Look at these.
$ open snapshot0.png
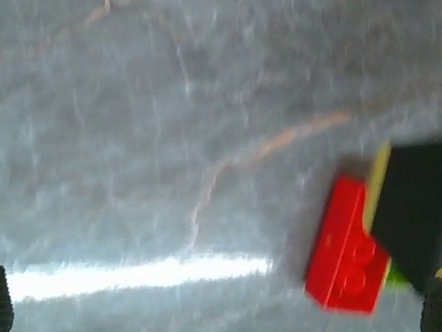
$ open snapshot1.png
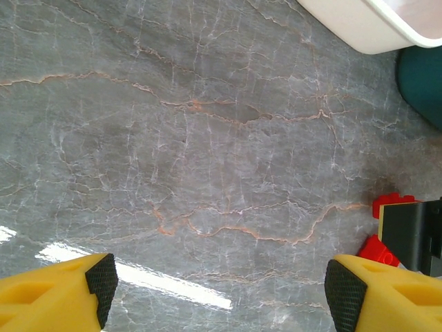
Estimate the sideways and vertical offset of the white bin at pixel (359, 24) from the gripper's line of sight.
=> Right: 111 mm, then up: 81 mm.
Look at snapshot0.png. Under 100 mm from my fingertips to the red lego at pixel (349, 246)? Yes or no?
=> No.
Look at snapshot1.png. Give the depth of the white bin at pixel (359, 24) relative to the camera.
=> About 218 mm.
